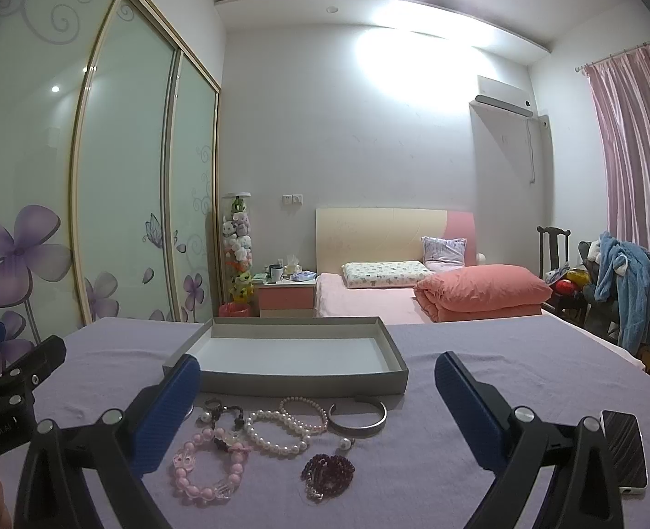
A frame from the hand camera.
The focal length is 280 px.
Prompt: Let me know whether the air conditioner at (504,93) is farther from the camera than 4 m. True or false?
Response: False.

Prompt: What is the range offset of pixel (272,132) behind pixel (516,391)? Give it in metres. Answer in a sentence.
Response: Depth difference is 2.02 m.

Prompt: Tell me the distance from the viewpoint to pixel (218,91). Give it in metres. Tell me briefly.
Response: Estimated at 2.17 m.

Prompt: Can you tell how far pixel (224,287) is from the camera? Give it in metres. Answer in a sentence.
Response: I'd estimate 2.42 m.

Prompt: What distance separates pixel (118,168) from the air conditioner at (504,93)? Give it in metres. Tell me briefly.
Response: Roughly 3.32 m.

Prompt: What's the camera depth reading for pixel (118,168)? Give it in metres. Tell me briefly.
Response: Roughly 1.03 m.

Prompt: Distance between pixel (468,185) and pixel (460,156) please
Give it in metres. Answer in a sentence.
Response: That's roughly 0.30 m.

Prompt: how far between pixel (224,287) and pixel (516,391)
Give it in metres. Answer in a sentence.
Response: I'd say 2.43 m.

